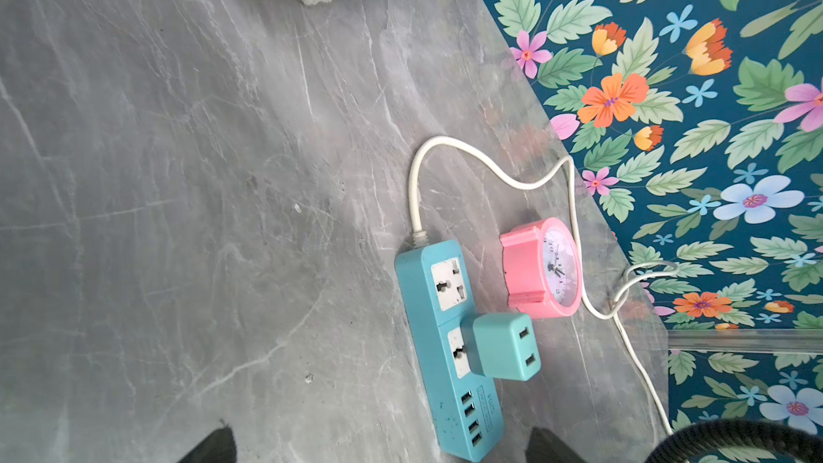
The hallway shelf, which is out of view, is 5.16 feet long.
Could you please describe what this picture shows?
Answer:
A blue power strip with a teal plug-in adapter and a white cable lies beside a small pink clock on a grey marbled surface, next to a floral-patterned backdrop.
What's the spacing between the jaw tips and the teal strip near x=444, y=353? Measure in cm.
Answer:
around 14.5cm
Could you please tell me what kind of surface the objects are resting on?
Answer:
They are resting on a grey, marble-patterned surface.
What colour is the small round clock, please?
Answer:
The clock is pink.
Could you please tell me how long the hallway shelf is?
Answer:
5.16 feet
